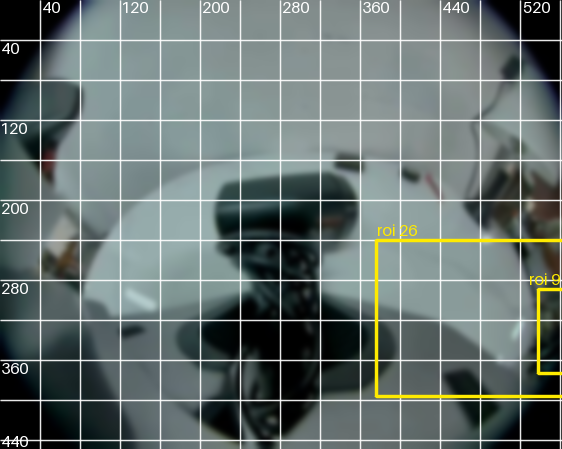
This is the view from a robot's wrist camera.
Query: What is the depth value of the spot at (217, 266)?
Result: I'd estimate 0.154 meters.
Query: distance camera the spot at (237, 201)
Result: Depth: 0.118 meters.
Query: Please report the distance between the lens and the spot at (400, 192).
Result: It's 0.215 meters away.
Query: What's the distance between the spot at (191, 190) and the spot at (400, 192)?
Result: Roughly 0.481 meters in a straight line.
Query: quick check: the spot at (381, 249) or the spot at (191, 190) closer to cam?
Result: The spot at (381, 249) sits closer.
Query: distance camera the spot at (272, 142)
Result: Estimated at 0.351 meters.
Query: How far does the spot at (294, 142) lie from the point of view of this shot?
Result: Looks like 0.347 meters.
